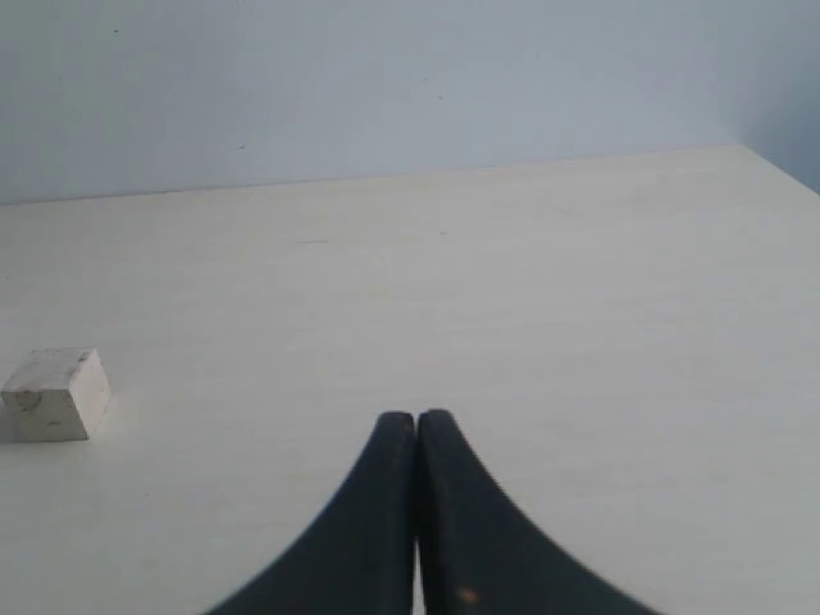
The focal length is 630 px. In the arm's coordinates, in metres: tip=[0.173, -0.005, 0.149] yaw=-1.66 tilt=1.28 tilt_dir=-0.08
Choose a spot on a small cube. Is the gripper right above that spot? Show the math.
Small cube: at (55, 393)
Where the gripper would land: below the picture
Gap right in the picture: about -0.205 m
Gap up in the picture: about 0.176 m
Picture right, in the arm's axes = (cos(yaw), sin(yaw)) = (cos(-1.66), sin(-1.66)) = (-0.089, -0.996)
Picture up, in the arm's axes = (-sin(yaw), cos(yaw)) = (0.996, -0.089)
Move = gap right * picture right + gap up * picture up = -0.205 * (-0.089, -0.996) + 0.176 * (0.996, -0.089) = (0.194, 0.189) m
Target = tip + move = (0.173, -0.005) + (0.194, 0.189) = (0.367, 0.184) m
Distance to move = sqrt(0.194^2 + 0.189^2) = 0.271 m
Lined up (within 0.02 m)? 0.271 >= 0.02, so no
